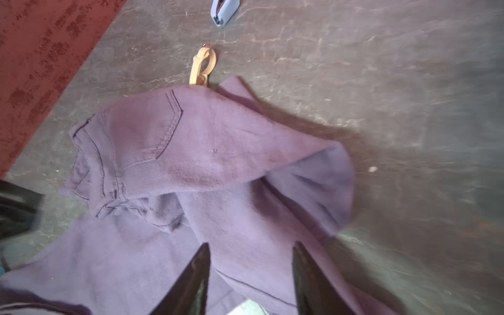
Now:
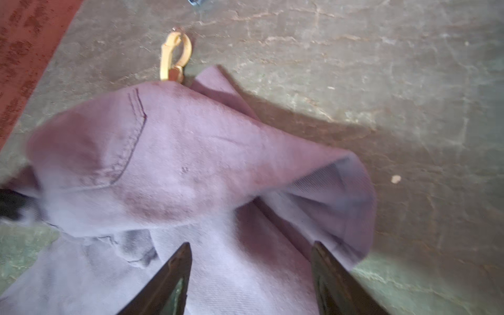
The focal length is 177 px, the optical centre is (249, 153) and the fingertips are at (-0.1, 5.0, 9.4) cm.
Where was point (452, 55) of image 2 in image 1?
[417, 81]
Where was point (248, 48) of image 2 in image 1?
[263, 64]
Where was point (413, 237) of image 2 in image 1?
[383, 211]
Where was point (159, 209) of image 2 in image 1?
[195, 178]
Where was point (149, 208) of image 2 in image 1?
[187, 177]
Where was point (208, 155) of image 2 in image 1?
[232, 141]
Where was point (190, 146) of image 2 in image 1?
[219, 134]
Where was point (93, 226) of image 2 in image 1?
[146, 189]
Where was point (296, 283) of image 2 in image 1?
[296, 235]
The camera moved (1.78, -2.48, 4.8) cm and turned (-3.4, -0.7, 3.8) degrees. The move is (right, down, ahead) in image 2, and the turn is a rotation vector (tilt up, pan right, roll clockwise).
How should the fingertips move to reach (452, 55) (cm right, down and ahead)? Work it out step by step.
In image 1: (417, 81)
Lens distortion: small
Corrected for the turn = (417, 81) rotated by (3.4, 0.7, -3.8) degrees = (420, 56)
Parallax in x = 420 - 452 = -32 px
Pixels from centre = 420 - 249 = 171 px
Depth = (focal length * move right - pixels from centre * move ahead) / parallax = (177 * 1.78 - 171 * 4.8) / (-32) = (315.06 - 820.8) / (-32) = -505.74 / (-32) = 15.8 cm
Right of the camera: about 18.2 cm
Down from the camera: about -8.2 cm
From the fingertips = (right, down, depth) - fingertips = (18.2, -8.2, 15.8) - (-0.1, 5.0, 9.4) = (18.3, -13.2, 6.4) cm
Between the fingers? no
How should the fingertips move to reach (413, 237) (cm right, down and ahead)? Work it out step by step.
In image 1: (383, 211)
Lens distortion: small
Corrected for the turn = (383, 211) rotated by (3.4, 0.7, -3.8) degrees = (387, 191)
Parallax in y = 191 - 237 = -46 px
Pixels from centre = 191 - 153 = 38 px
Depth = (focal length * move down - pixels from centre * move ahead) / parallax = (177 * (-2.48) - 38 * 4.8) / (-46) = (-438.96 - 182.4) / (-46) = -621.36 / (-46) = 13.5 cm
Right of the camera: about 12.5 cm
Down from the camera: about 6.0 cm
From the fingertips = (right, down, depth) - fingertips = (12.5, 6.0, 13.5) - (-0.1, 5.0, 9.4) = (12.6, 1.0, 4.1) cm
Between the fingers? no
